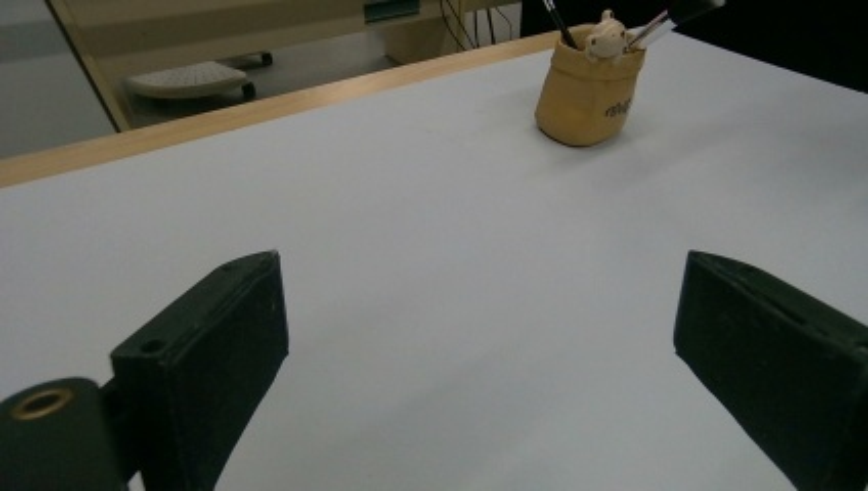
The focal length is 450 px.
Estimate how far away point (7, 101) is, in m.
1.083
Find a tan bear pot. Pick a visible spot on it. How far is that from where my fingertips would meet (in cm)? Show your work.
Where the fingertips would meet: at (472, 274), depth ≈ 11.4 cm
Tan bear pot: at (586, 97), depth ≈ 36.1 cm
Forward = object depth - fingertip depth = 36.1 - 11.4 = 24.7 cm
Right of the fingertips ≈ 11.4 cm
Down from the fingertips ≈ -12.8 cm
Straight-line distance = √(forward² + right² + down²) = √(24.7² + 11.4² + (-12.8)²) = 30.1 cm
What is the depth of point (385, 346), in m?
0.238
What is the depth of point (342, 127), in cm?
41.5
